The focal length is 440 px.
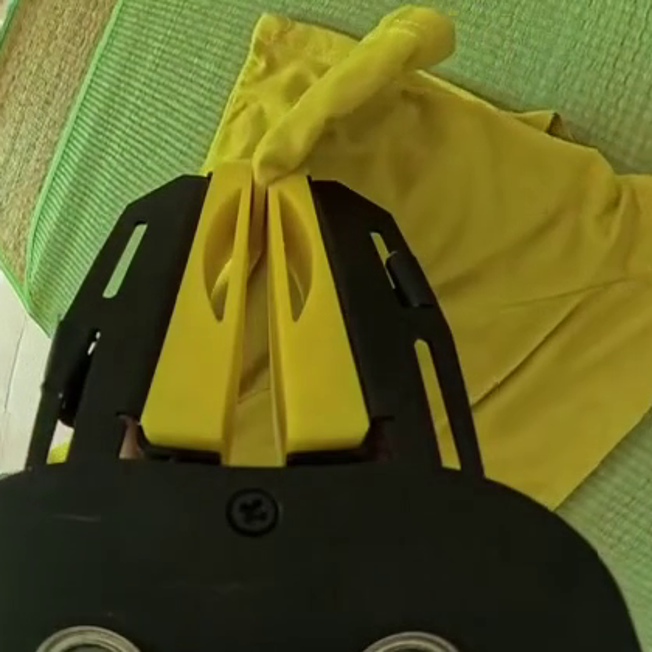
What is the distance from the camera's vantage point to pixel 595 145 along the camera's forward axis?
0.281 m

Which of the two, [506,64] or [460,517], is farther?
[506,64]

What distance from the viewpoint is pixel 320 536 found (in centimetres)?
5.6

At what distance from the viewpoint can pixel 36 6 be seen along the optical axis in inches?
20.01

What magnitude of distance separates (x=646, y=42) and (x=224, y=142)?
0.382m

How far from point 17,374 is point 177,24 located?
214.8 centimetres

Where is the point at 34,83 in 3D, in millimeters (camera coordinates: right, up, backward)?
(-476, 366, -534)

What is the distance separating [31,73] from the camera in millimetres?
536

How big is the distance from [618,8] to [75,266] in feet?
2.184

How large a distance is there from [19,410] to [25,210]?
1.906 m

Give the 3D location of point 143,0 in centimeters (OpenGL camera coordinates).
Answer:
(-22.9, 39.8, -41.5)

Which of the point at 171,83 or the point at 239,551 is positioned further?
the point at 171,83

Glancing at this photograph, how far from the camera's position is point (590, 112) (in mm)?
275

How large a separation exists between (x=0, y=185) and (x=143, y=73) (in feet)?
1.281

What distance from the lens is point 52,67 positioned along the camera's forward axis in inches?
20.13

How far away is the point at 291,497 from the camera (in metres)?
0.058

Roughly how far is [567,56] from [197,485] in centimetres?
36.3

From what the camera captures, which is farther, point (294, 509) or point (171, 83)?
point (171, 83)

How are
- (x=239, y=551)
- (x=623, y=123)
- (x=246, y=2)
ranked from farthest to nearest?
(x=246, y=2)
(x=623, y=123)
(x=239, y=551)

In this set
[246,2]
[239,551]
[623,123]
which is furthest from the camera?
[246,2]

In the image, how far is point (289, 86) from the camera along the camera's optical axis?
0.350 m

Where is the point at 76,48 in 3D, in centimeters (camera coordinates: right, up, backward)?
(-36.6, 38.4, -48.3)

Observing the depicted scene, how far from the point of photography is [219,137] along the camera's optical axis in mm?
388
